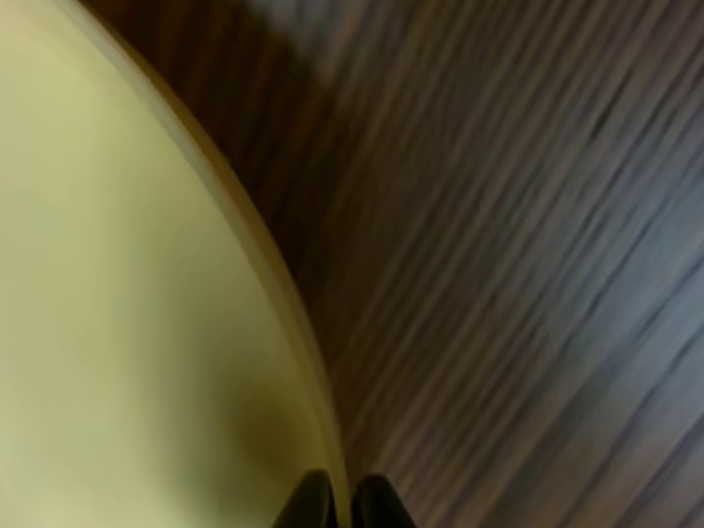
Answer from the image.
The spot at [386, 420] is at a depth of 12.4 centimetres.
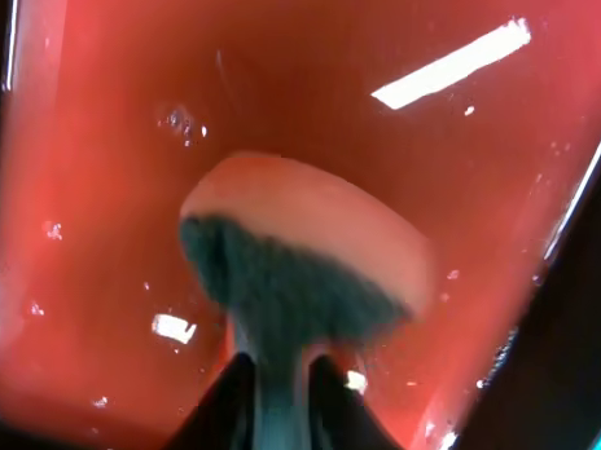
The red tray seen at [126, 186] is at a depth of 13.1 centimetres.
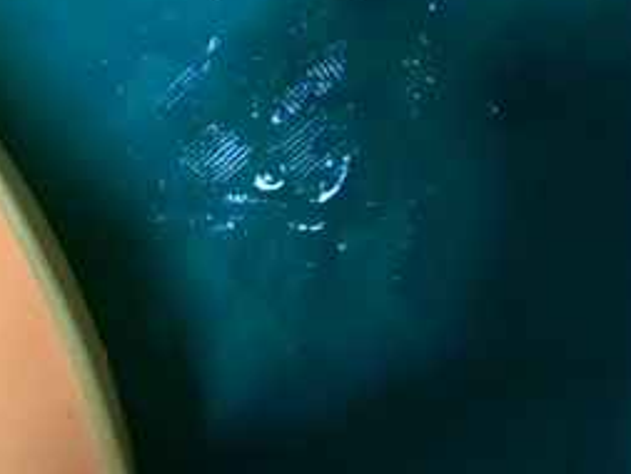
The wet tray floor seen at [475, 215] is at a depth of 8.6 centimetres.
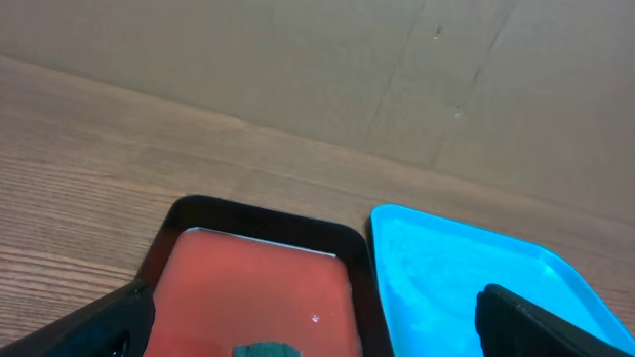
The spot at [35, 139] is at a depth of 38.0 centimetres.
